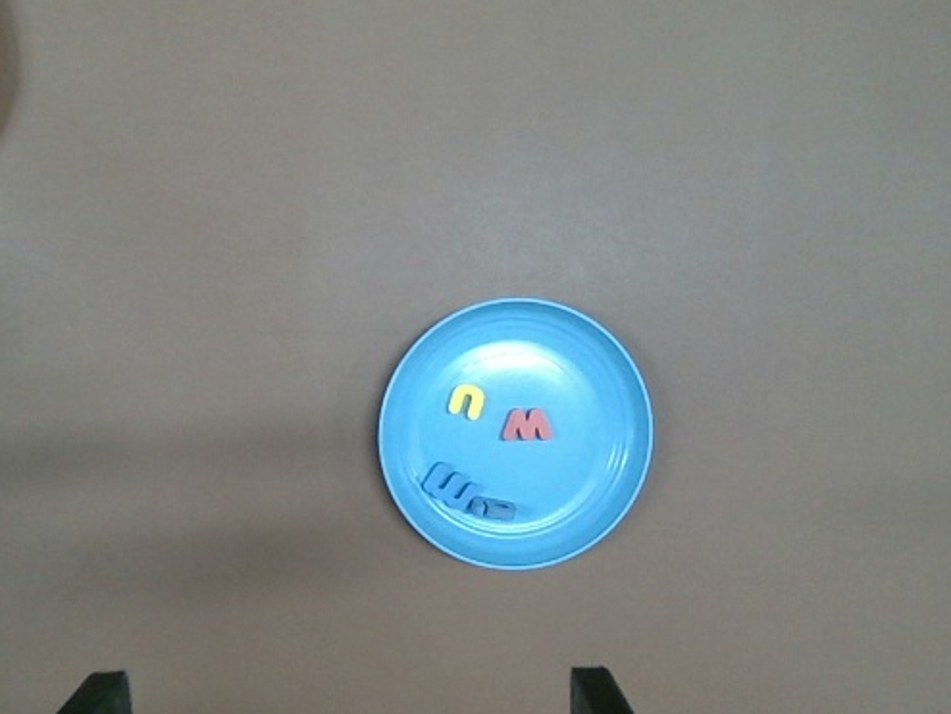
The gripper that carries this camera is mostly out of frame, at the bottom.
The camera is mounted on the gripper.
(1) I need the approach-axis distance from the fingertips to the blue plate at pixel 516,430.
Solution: About 39.2 centimetres along the axis.
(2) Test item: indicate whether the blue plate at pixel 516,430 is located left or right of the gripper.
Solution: The blue plate at pixel 516,430? right.
